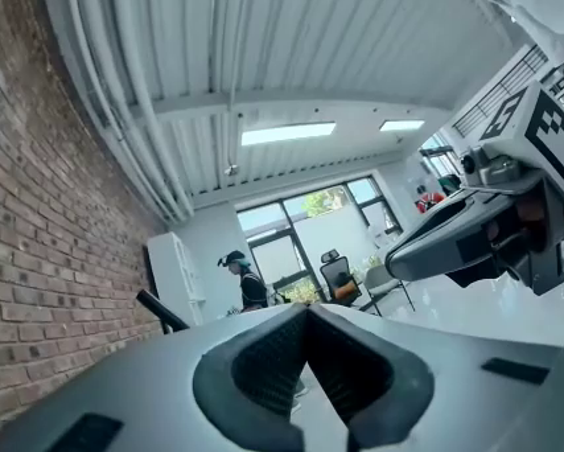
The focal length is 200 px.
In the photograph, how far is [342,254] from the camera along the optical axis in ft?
12.962

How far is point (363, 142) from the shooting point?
3744 millimetres

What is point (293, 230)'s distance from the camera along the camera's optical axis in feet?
12.793

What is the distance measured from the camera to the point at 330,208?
4248mm

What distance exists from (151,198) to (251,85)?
1.831m

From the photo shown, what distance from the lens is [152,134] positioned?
142.3cm

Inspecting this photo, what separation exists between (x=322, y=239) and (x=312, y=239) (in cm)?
23.0

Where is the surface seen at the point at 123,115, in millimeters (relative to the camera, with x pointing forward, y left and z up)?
(1133, 1179, 770)

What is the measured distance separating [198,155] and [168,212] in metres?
0.944

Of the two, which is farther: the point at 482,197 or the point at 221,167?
the point at 221,167

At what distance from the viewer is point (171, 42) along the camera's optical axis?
1.070 metres

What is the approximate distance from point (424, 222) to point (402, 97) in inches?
149.45

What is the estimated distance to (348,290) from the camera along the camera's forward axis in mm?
2887

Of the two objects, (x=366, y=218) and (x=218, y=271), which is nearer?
(x=218, y=271)

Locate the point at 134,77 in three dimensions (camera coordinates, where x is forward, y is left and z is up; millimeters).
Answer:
(922, 972, 913)

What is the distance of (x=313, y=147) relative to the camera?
10.844ft

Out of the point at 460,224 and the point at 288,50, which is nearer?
the point at 460,224

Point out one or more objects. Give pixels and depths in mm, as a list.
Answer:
- lamp (159,311): 546 mm
